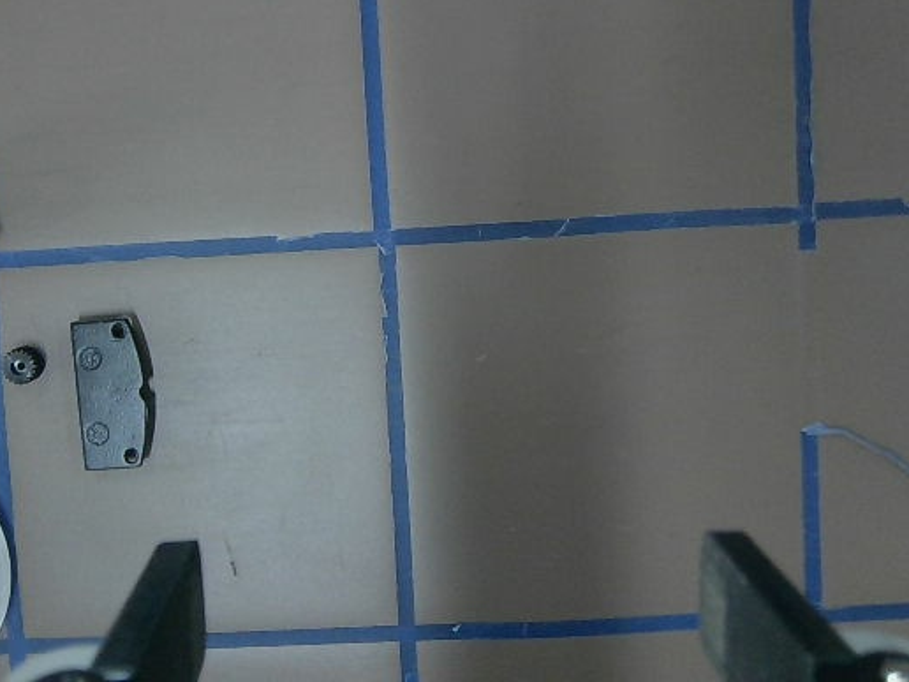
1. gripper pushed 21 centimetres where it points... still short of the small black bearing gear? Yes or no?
Yes
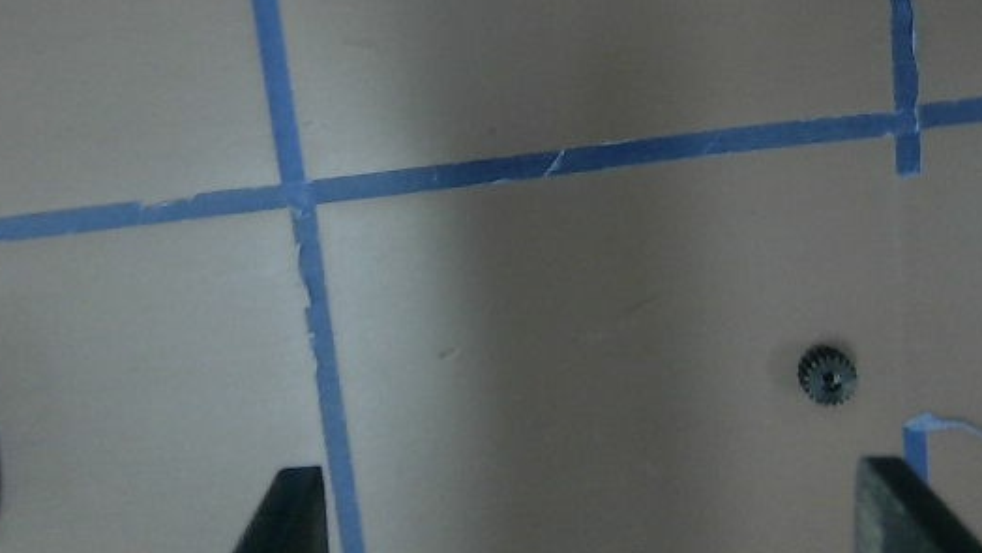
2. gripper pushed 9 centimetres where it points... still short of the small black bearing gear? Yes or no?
Yes
